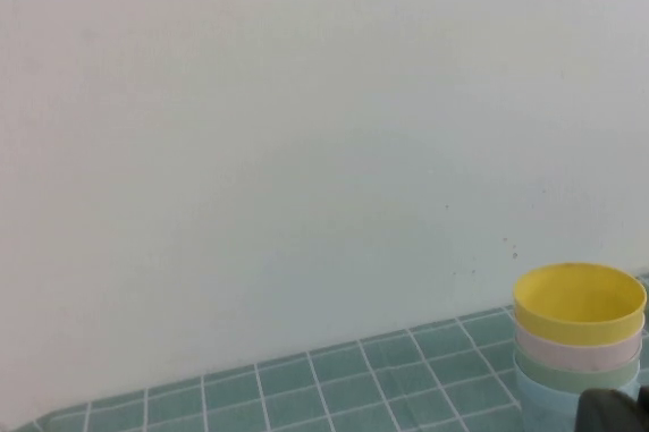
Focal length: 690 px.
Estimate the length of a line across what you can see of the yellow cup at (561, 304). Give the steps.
Real size ≈ 7.6 cm
Edge pixels: (515, 304), (645, 304)
Apparent size = 645 - 515 = 130 px
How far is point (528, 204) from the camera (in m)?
0.64
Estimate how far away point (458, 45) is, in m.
0.56
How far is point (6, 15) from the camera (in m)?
0.47
